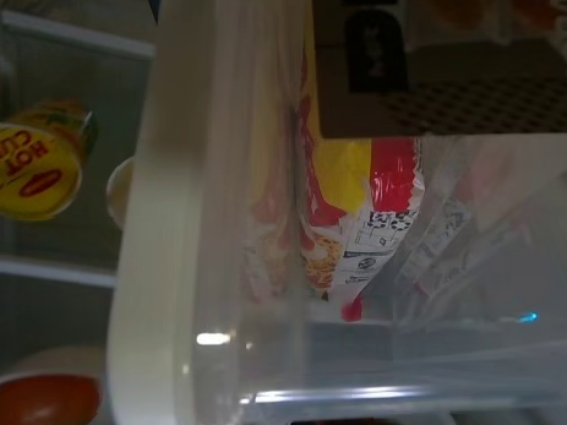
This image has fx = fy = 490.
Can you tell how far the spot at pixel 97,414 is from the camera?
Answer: Approx. 31.0 cm.
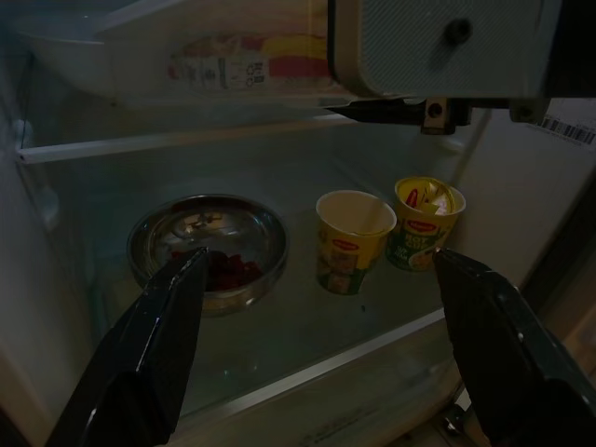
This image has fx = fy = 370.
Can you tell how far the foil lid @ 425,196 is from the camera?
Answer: Approx. 46.1 cm.
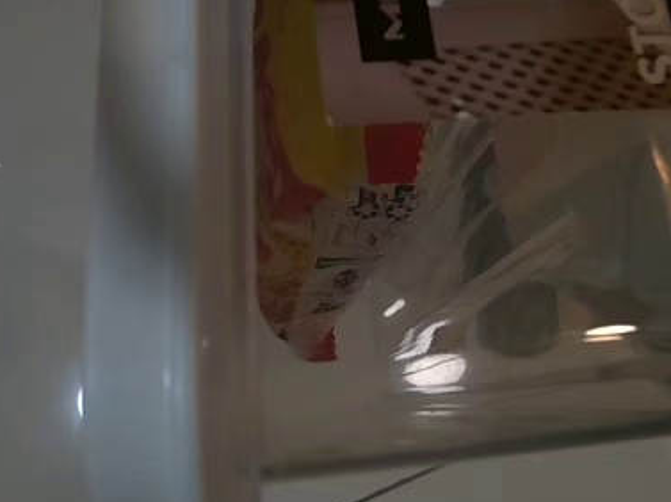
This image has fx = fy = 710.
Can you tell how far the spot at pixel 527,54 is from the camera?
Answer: Approx. 6.2 cm.
